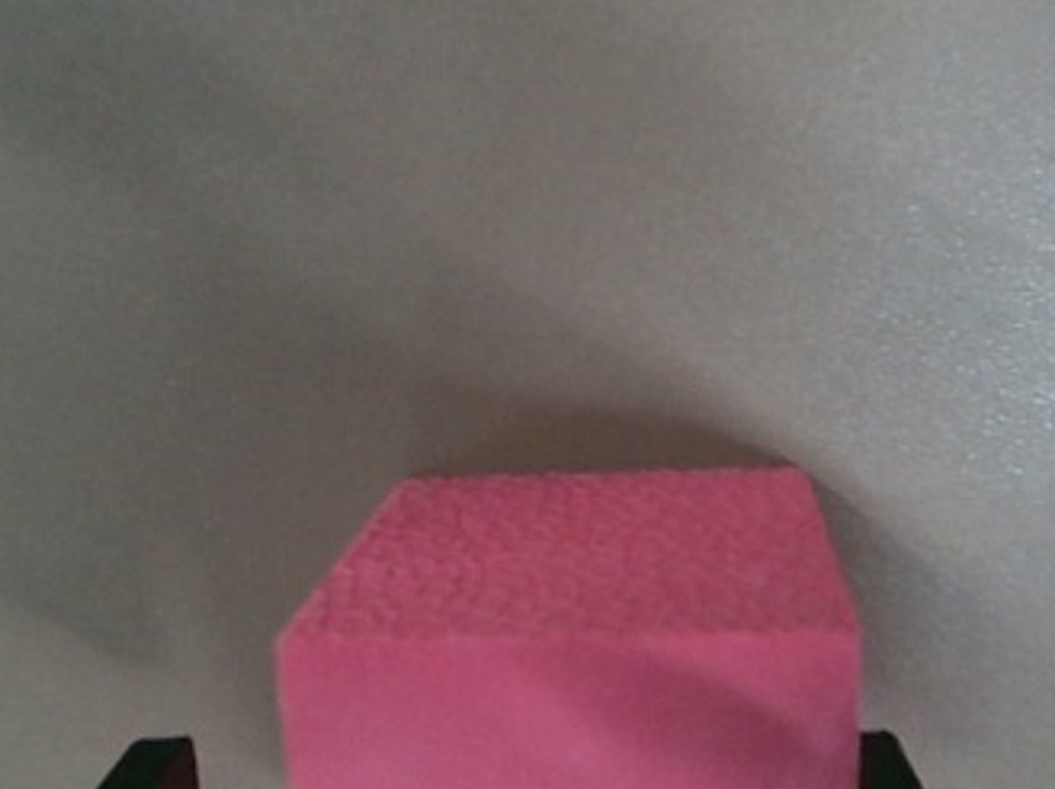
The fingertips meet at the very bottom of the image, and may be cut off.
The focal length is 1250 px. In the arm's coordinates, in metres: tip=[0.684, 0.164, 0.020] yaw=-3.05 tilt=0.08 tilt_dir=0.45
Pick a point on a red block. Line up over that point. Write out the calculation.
Red block: at (575, 780)
Spot straight below the gripper: (516, 771)
Error right in the image ~ 0.012 m
Error up in the image ~ 0.021 m
Image right, in the arm's axes = (cos(yaw), sin(yaw)) = (cos(-3.05), sin(-3.05)) = (-0.996, -0.091)
Image up, in the arm's axes = (-sin(yaw), cos(yaw)) = (0.091, -0.996)
Move = error right * image right + error up * image up = 0.012 * (-0.996, -0.091) + 0.021 * (0.091, -0.996) = (-0.010, -0.022) m
New position = tip + move = (0.684, 0.164) + (-0.010, -0.022) = (0.674, 0.142) m
Length of the move = sqrt((-0.010)**2 + (-0.022)**2) = 0.024 m
Lined up already (within 0.02 m)? 0.024 >= 0.02, so no
